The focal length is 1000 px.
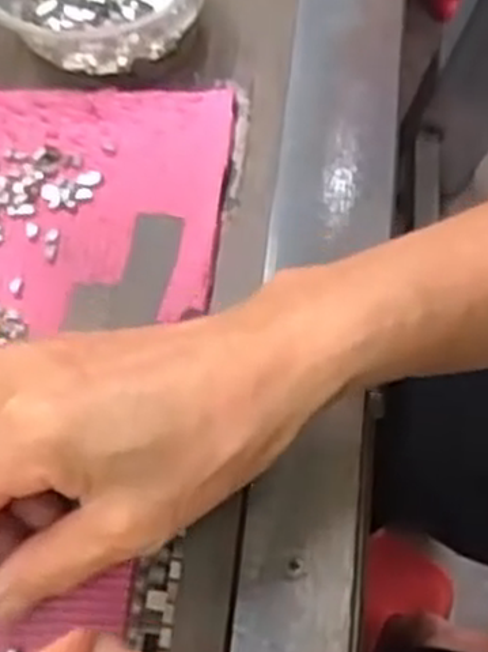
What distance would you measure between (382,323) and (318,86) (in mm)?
171

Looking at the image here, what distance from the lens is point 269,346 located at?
0.298 metres

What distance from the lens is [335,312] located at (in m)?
0.304

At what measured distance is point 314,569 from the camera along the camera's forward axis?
1.139 ft

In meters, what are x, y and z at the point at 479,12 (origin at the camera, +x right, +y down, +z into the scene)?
(0.214, -0.286, 0.893)

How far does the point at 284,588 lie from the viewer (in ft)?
1.132

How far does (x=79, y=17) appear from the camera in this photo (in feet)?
1.533

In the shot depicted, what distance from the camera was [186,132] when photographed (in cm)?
43.0

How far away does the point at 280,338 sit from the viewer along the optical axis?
0.299 m

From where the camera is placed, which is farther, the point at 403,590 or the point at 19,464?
the point at 403,590

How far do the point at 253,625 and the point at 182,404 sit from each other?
0.094 metres

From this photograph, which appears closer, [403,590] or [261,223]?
[261,223]

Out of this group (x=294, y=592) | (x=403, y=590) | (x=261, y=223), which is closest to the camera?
(x=294, y=592)

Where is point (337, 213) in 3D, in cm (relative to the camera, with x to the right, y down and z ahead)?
(3.8, -4.6, 40.6)

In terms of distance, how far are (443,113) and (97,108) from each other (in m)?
0.704

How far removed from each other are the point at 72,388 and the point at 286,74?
21.6 cm

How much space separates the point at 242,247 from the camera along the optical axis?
0.412m

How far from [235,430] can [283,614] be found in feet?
0.275

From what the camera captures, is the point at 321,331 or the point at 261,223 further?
the point at 261,223

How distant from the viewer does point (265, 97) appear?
1.467ft

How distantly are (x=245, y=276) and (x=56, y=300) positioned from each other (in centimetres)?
7.4

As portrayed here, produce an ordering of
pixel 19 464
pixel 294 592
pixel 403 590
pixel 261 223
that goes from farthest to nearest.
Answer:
pixel 403 590 > pixel 261 223 > pixel 294 592 > pixel 19 464

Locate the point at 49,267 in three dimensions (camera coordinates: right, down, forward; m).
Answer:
(-0.076, -0.023, 0.403)
